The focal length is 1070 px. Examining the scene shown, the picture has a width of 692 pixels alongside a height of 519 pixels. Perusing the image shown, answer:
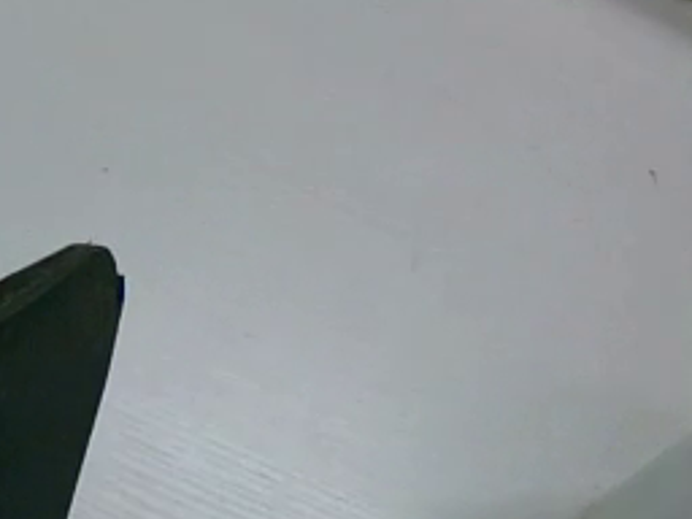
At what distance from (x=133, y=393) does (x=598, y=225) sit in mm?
307

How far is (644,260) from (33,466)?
1.930 feet

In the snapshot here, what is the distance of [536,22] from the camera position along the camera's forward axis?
72.4 centimetres

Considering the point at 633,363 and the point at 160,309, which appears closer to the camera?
the point at 160,309

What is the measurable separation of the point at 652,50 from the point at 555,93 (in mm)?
102

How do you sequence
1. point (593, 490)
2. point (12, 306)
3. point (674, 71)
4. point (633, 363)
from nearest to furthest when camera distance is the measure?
point (12, 306) < point (593, 490) < point (633, 363) < point (674, 71)

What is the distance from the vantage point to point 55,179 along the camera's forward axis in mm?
577

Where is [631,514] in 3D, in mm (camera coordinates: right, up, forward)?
(137, -122, 512)

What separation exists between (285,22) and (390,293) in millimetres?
186

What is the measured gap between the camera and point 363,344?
591 millimetres

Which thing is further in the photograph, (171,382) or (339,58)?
(339,58)

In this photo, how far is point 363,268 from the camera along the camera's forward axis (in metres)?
0.609

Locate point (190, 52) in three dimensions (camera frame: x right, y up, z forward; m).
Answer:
(-0.091, 0.123, 0.632)

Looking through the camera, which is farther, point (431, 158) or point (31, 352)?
point (431, 158)

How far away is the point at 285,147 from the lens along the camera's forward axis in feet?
2.053

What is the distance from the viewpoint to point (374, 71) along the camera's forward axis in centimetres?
66.7

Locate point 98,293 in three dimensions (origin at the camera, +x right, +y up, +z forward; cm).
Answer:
(-3.4, -0.4, 15.0)

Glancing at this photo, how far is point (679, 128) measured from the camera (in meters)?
0.725

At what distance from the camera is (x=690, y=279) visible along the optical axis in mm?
676

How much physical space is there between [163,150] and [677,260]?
13.05 inches

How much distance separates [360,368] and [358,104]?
0.169 m

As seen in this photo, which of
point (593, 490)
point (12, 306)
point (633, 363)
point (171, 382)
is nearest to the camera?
point (12, 306)

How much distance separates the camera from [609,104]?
0.715 metres
